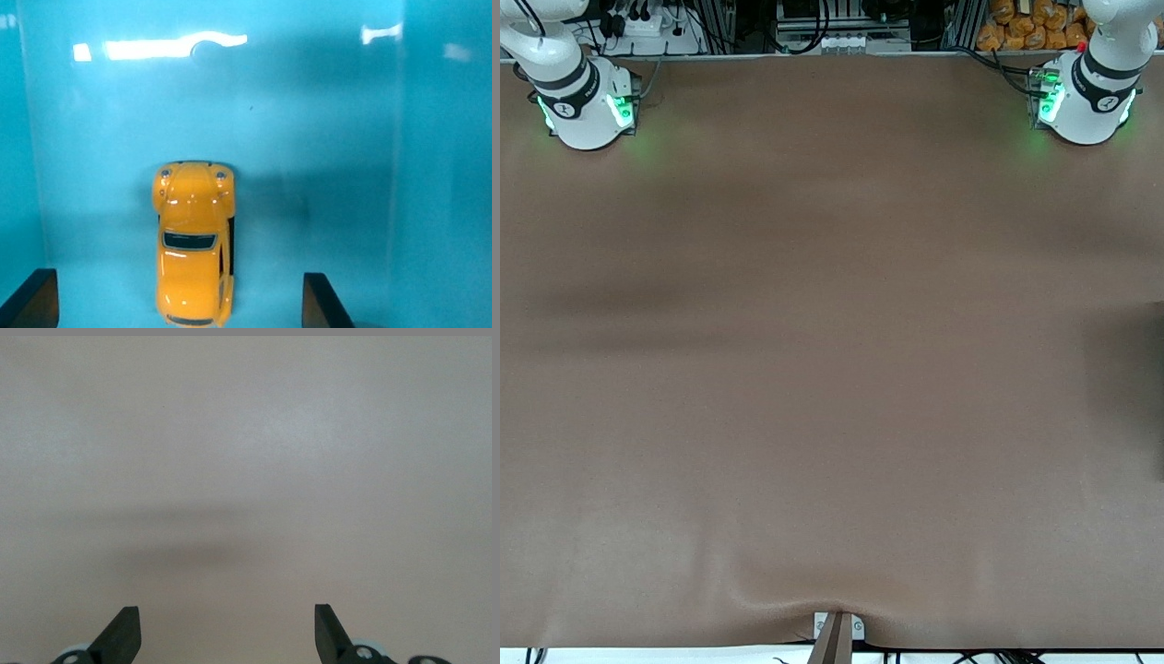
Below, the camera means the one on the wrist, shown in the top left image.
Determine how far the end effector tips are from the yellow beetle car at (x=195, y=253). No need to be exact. Approximately 6 centimeters.
